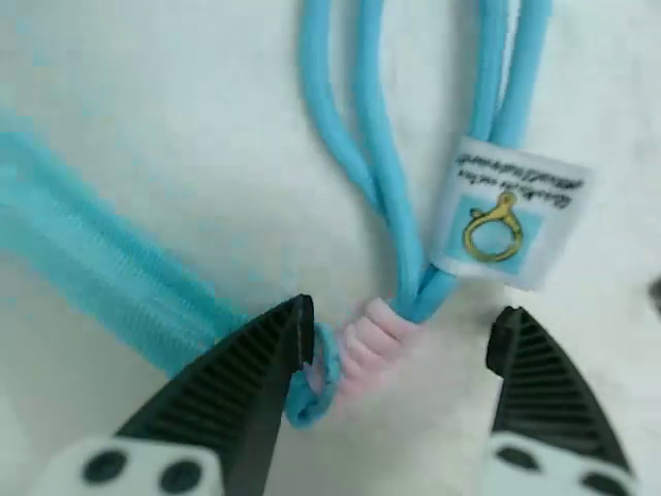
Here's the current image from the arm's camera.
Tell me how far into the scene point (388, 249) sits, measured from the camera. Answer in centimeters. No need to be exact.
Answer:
17 cm
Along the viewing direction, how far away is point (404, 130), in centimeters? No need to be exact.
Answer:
15 cm
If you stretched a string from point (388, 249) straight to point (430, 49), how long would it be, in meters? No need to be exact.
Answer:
0.07 m
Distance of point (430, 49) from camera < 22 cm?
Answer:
Yep
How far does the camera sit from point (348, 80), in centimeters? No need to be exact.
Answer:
15 cm
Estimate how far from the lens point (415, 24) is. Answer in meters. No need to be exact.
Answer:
0.14 m
